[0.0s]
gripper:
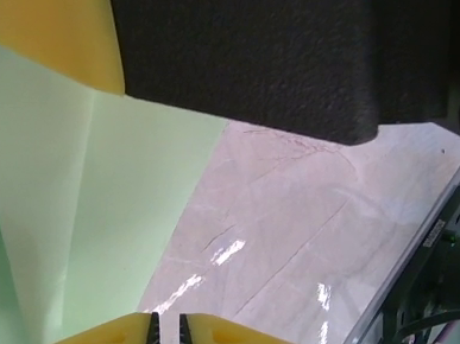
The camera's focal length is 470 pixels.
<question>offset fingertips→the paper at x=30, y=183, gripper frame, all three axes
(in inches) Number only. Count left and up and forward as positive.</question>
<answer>[+1.2, +0.8, +1.0]</answer>
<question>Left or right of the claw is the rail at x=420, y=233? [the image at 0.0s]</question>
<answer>right</answer>
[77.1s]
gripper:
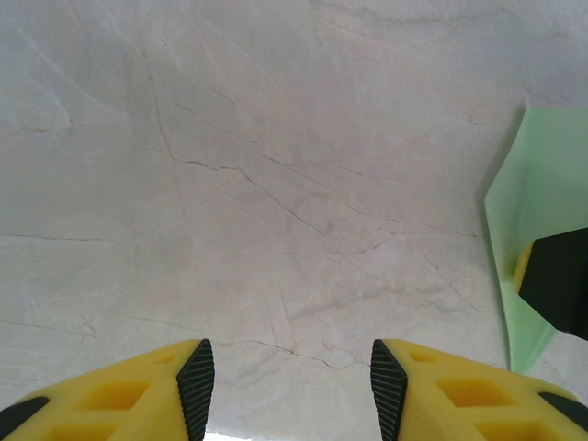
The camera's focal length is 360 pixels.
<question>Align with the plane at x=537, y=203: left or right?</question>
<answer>right</answer>
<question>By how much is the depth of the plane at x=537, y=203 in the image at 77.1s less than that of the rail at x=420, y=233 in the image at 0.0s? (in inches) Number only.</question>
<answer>3.9</answer>
